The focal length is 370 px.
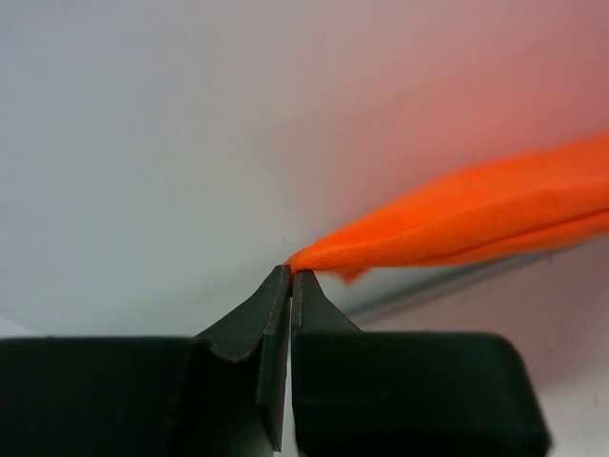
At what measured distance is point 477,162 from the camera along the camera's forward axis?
0.485 m

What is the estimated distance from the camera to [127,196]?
39.9cm

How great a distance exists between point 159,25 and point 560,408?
2.051 ft

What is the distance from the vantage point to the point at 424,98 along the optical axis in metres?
0.399

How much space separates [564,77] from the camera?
1.382 ft

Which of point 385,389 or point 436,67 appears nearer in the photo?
point 385,389

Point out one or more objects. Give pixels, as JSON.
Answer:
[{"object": "orange cloth", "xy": [476, 214]}]

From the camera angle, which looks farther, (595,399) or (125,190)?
(595,399)

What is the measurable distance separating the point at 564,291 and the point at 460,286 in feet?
0.500

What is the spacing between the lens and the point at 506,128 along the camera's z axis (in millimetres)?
455

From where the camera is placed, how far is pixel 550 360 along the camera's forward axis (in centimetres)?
51.7

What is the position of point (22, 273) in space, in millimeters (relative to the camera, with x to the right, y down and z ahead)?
(-341, 48, 440)

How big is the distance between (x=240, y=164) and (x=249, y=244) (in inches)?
4.96

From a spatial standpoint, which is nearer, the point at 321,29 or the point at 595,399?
the point at 321,29

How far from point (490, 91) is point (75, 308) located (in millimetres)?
590

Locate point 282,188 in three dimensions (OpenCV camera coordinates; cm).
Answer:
(-2.9, -5.4, 43.9)

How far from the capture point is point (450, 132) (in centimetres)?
44.0

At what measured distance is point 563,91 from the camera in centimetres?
43.5
